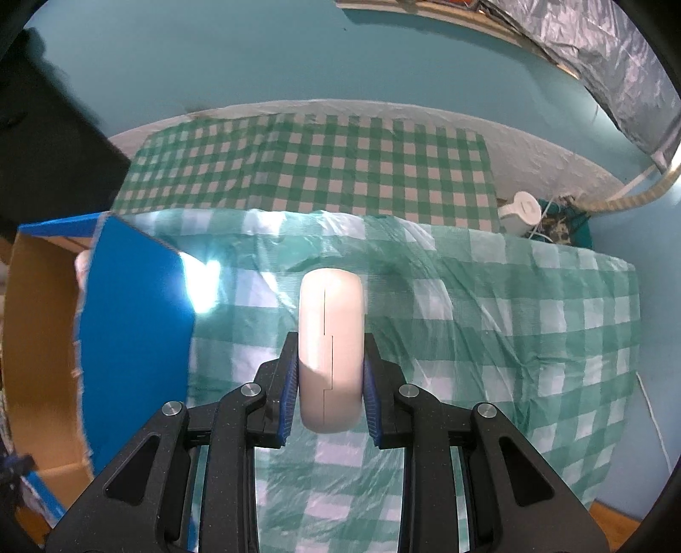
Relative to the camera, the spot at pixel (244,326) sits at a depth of 19.0 cm.
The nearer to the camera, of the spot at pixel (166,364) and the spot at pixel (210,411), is the spot at pixel (210,411).
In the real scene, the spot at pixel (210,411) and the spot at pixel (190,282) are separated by 14.5 cm, point to point.
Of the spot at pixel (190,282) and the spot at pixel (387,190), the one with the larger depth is the spot at pixel (387,190).
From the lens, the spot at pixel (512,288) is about 17.6 cm away.
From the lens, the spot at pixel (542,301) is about 17.0 cm away.
